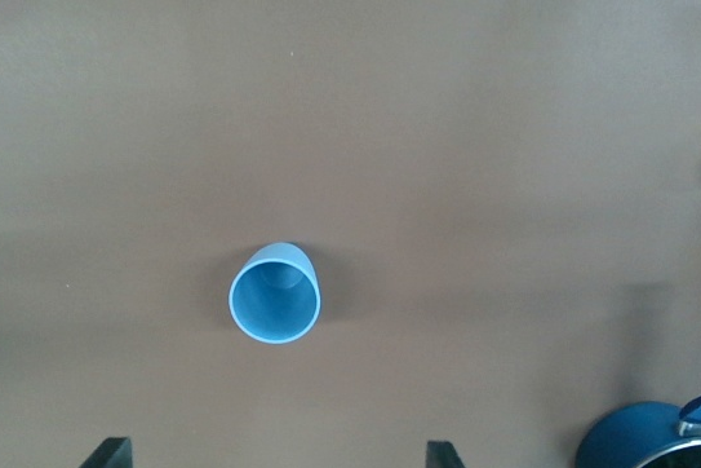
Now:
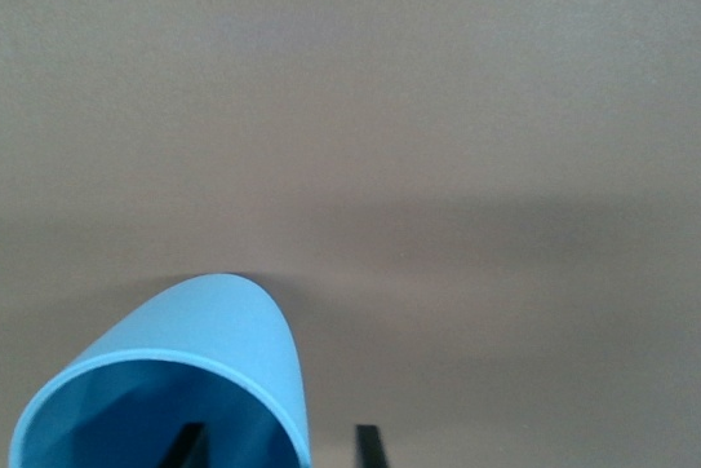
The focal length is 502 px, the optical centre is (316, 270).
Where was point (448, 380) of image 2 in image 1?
[383, 288]
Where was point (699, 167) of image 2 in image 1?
[483, 190]
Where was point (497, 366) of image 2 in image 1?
[404, 281]
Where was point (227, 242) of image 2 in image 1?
[284, 230]
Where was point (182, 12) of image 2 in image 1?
[265, 139]
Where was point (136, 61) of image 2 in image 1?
[246, 158]
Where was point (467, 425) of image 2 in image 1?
[394, 310]
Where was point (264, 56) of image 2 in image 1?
[297, 154]
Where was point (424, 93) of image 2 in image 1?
[363, 166]
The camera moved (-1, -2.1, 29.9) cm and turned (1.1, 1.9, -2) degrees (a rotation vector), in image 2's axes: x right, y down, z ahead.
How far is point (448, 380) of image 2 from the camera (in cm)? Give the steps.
Same point in image 1: (383, 288)
Lens distortion: small
Without the rotation = (383, 288) rotated by (-1.1, -1.9, 2) degrees = (365, 300)
Shift in x = 365 − 448 = -83 px
Pixels from centre = 365 − 316 = 49 px
Depth = (focal length × move right − pixels from centre × move ahead) / shift = (502 × (-1) − 49 × 29.9) / (-83) = (-502 − 1465.1) / (-83) = -1967.1 / (-83) = 23.7 cm
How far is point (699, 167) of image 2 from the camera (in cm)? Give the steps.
Same point in image 1: (483, 190)
Lens distortion: small
Without the rotation = (483, 190) rotated by (-1.1, -1.9, 2) degrees = (467, 206)
Shift in x = 467 − 699 = -232 px
Pixels from centre = 467 − 316 = 151 px
Depth = (focal length × move right − pixels from centre × move ahead) / shift = (502 × (-1) − 151 × 29.9) / (-232) = (-502 − 4514.9) / (-232) = -5016.9 / (-232) = 21.6 cm
